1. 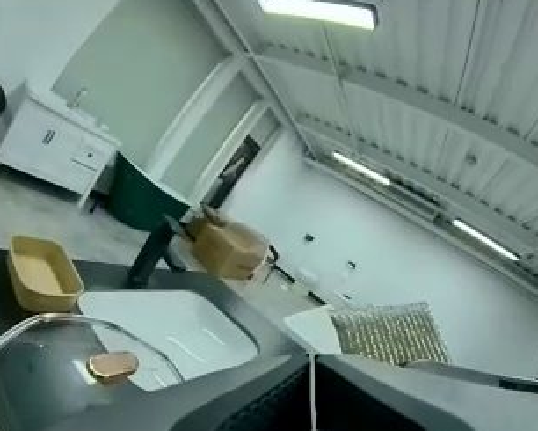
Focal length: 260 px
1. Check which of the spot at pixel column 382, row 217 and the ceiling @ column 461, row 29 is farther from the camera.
The spot at pixel column 382, row 217.
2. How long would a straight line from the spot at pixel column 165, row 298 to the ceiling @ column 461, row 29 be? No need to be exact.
About 2.3 m.
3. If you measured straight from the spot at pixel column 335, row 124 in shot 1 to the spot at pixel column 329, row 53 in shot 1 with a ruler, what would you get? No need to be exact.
About 1.9 m.
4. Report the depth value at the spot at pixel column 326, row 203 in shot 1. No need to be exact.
About 5.0 m.
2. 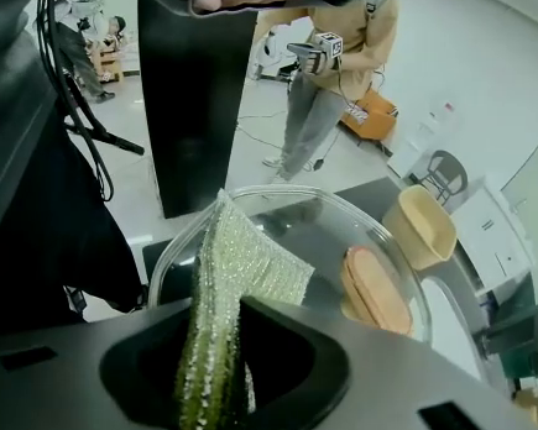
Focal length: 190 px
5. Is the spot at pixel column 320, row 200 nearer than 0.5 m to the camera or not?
Yes.
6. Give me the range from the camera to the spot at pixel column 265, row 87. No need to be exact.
About 3.0 m.
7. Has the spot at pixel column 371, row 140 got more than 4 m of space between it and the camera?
No.
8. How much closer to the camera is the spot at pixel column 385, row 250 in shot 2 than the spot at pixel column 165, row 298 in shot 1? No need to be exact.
0.5 m.
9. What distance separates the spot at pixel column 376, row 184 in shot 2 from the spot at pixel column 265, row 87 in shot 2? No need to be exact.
About 3.5 m.
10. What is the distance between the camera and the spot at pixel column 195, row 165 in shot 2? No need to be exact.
About 0.8 m.
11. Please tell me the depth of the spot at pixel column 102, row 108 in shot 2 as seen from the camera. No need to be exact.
About 1.3 m.
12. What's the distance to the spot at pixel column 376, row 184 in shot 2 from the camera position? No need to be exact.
About 0.4 m.
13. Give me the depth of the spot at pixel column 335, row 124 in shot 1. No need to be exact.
About 4.2 m.
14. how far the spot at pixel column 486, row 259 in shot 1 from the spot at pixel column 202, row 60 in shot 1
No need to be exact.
About 5.4 m.
